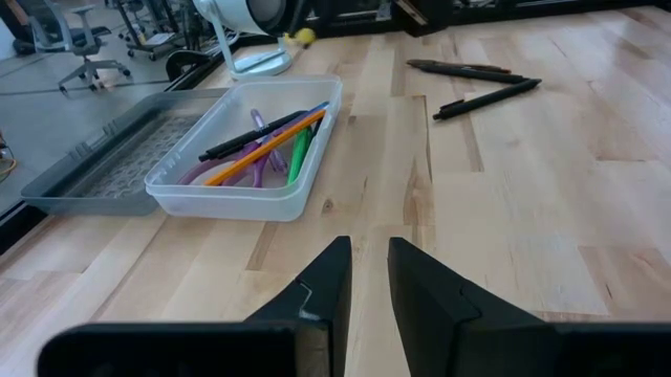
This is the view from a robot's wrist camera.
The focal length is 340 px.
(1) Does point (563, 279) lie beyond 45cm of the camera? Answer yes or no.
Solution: No.
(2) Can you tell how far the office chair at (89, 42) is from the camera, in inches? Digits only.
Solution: 116.9
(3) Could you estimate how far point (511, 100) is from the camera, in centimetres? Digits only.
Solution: 37.0
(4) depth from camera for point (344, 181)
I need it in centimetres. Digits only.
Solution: 30.3
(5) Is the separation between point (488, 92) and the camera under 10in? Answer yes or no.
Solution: No.
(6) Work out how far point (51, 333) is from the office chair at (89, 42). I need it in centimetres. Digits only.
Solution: 368.6
